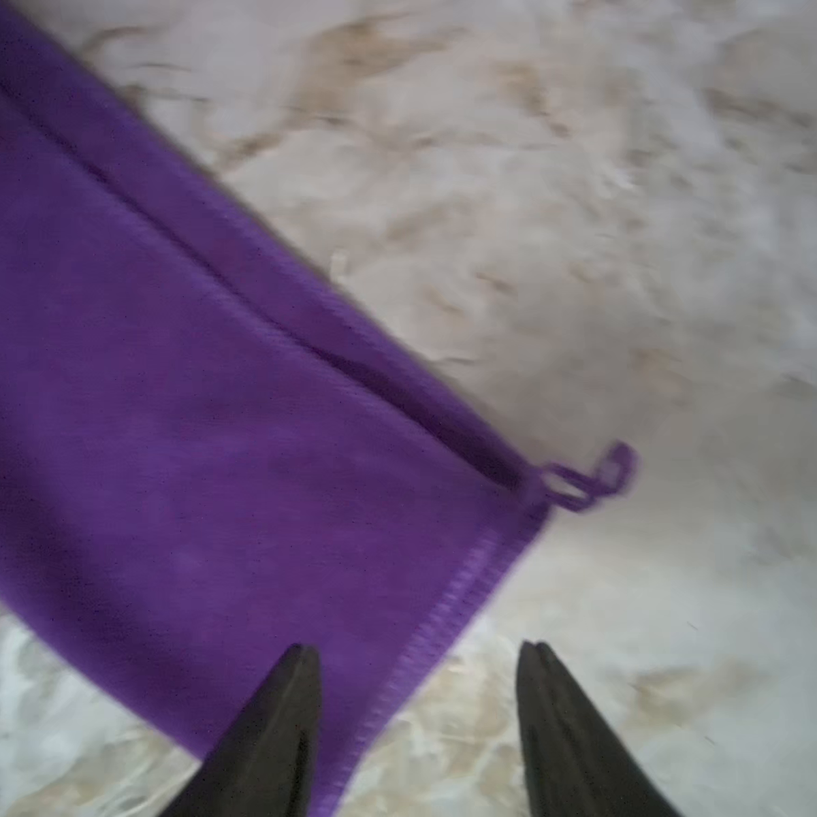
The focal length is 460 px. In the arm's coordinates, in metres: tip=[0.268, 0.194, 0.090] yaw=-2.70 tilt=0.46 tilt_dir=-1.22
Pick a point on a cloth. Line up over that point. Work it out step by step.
Cloth: at (61, 340)
Where the gripper would land: (415, 548)
Offset right in the picture ≈ -0.127 m
Offset up in the picture ≈ 0.071 m
Picture right, in the arm's axes = (cos(yaw), sin(yaw)) = (cos(-2.70), sin(-2.70)) = (-0.904, -0.427)
Picture up, in the arm's axes = (-sin(yaw), cos(yaw)) = (0.427, -0.904)
Move = offset right · picture right + offset up · picture up = -0.127 · (-0.904, -0.427) + 0.071 · (0.427, -0.904) = (0.145, -0.010) m
Goal = tip + move = (0.268, 0.194) + (0.145, -0.010) = (0.413, 0.184) m
Length of the move = √(0.145² + (-0.010)²) = 0.145 m
Lined up to begin with (within 0.02 m)? 0.145 ≥ 0.02, so no
